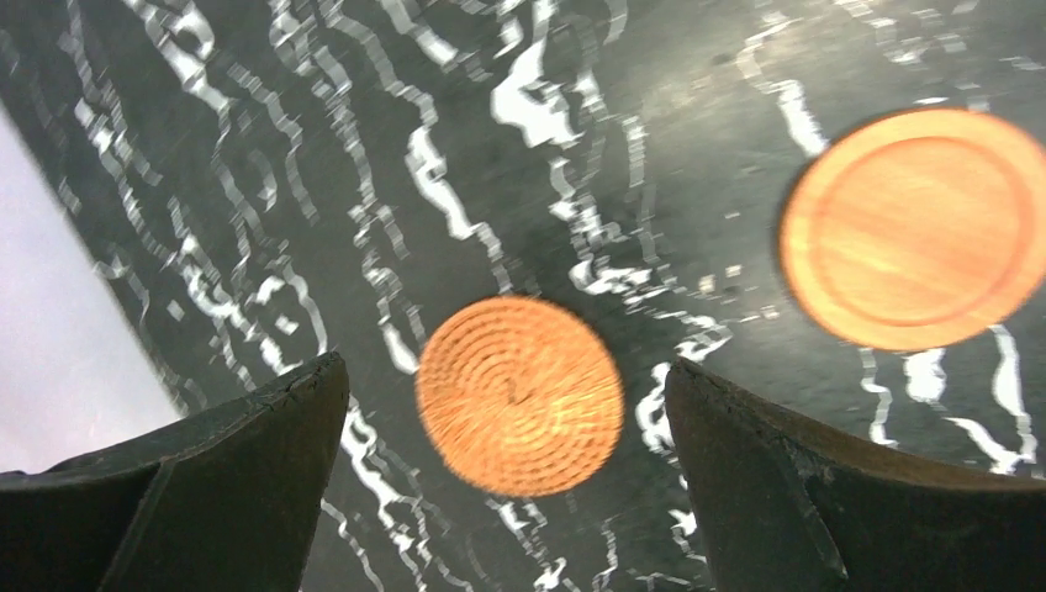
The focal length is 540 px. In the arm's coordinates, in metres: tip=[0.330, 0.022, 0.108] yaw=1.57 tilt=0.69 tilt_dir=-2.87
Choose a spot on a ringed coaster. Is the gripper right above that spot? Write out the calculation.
Ringed coaster: at (913, 222)
Going straight down, the gripper lands at: (553, 296)
Gap right in the picture ≈ 0.134 m
Gap up in the picture ≈ 0.036 m
Picture right, in the arm's axes = (cos(yaw), sin(yaw)) = (cos(1.57), sin(1.57)) = (0.001, 1.000)
Picture up, in the arm's axes = (-sin(yaw), cos(yaw)) = (-1.000, 0.001)
Move = gap right * picture right + gap up * picture up = 0.134 * (0.001, 1.000) + 0.036 * (-1.000, 0.001) = (-0.036, 0.134) m
Target = tip + move = (0.330, 0.022) + (-0.036, 0.134) = (0.294, 0.156) m
Distance to move = sqrt((-0.036)^2 + 0.134^2) = 0.139 m
Lined up (within 0.02 m)? 0.139 >= 0.02, so no
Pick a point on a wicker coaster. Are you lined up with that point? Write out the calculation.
Wicker coaster: at (521, 403)
Going straight down, the gripper lands at: (553, 296)
Gap right in the picture ≈ -0.014 m
Gap up in the picture ≈ -0.050 m
Picture right, in the arm's axes = (cos(yaw), sin(yaw)) = (cos(1.57), sin(1.57)) = (0.001, 1.000)
Picture up, in the arm's axes = (-sin(yaw), cos(yaw)) = (-1.000, 0.001)
Move = gap right * picture right + gap up * picture up = -0.014 * (0.001, 1.000) + (-0.050) * (-1.000, 0.001) = (0.050, -0.014) m
Target = tip + move = (0.330, 0.022) + (0.050, -0.014) = (0.380, 0.008) m
Distance to move = sqrt(0.050^2 + (-0.014)^2) = 0.052 m
Lined up (within 0.02 m)? 0.052 >= 0.02, so no
